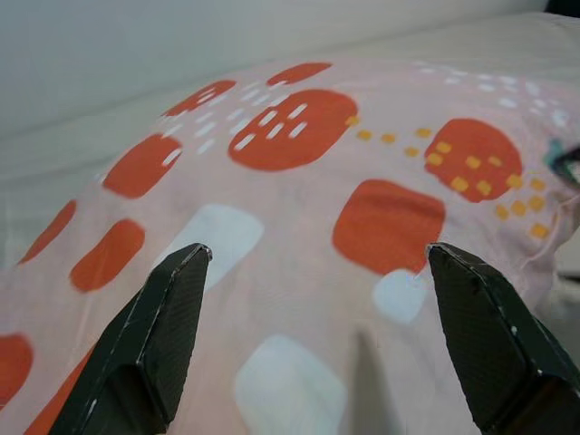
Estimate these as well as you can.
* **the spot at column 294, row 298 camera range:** 0.16 m
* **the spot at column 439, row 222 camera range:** 0.18 m
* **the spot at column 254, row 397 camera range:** 0.13 m
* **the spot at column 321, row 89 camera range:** 0.27 m
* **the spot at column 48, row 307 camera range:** 0.19 m
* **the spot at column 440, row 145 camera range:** 0.21 m
